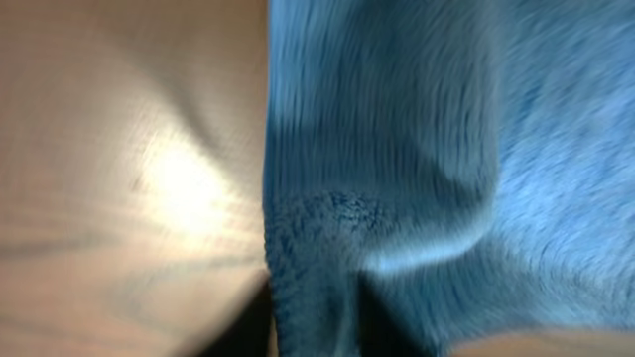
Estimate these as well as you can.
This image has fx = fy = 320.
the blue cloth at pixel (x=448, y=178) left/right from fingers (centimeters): right by 5.9
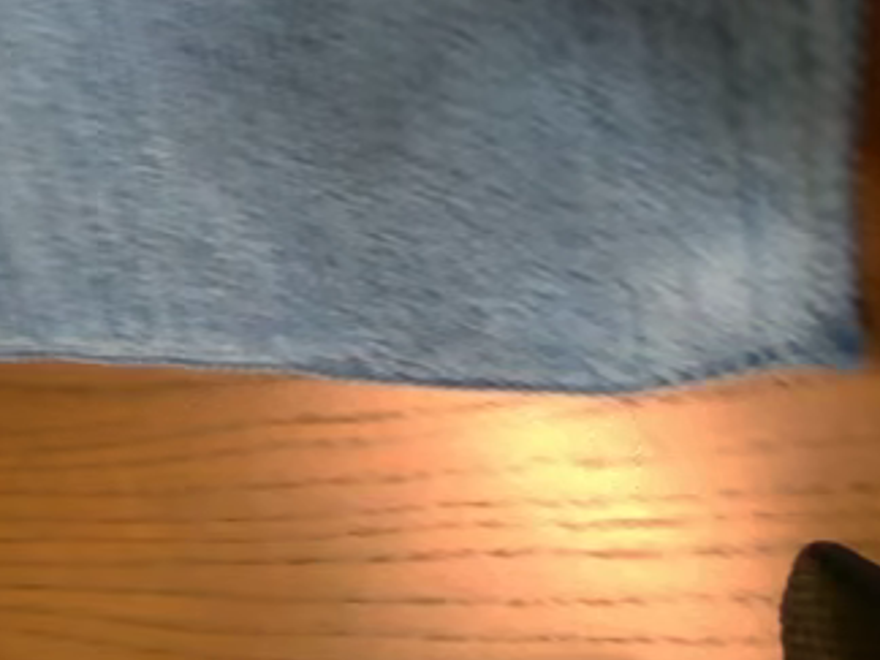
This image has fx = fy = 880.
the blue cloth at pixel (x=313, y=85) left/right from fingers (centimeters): left by 0.6
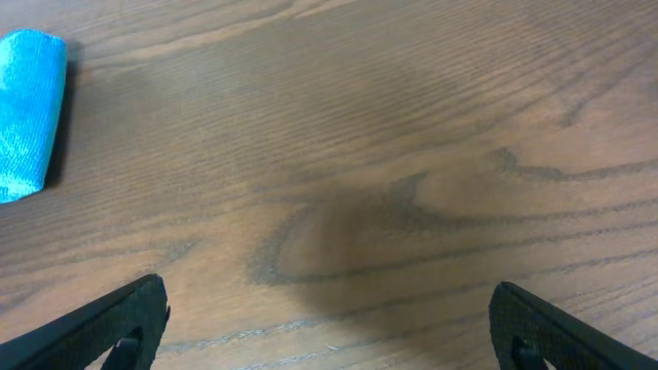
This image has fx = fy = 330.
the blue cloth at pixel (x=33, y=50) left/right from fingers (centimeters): left by 25.0
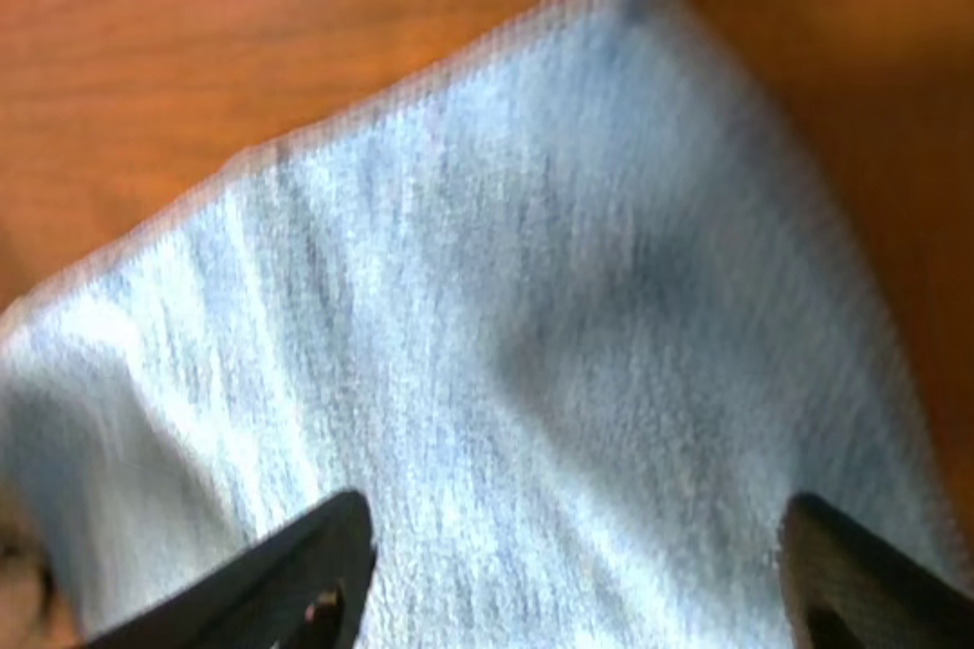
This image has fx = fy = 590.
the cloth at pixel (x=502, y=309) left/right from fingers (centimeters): left by 1.4
